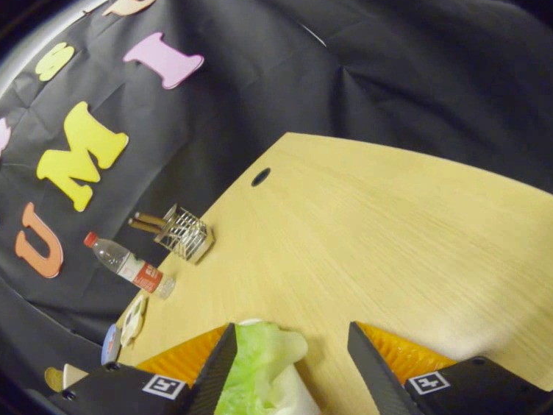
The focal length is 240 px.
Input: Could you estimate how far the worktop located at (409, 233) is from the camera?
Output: The depth of the worktop located at (409, 233) is 163 mm.
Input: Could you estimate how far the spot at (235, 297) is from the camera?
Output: The depth of the spot at (235, 297) is 268 mm.
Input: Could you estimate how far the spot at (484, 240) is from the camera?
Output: The depth of the spot at (484, 240) is 109 mm.
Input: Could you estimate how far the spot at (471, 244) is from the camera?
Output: The depth of the spot at (471, 244) is 116 mm.
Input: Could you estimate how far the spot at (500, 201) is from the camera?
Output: The depth of the spot at (500, 201) is 113 mm.
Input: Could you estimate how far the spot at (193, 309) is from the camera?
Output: The depth of the spot at (193, 309) is 323 mm.
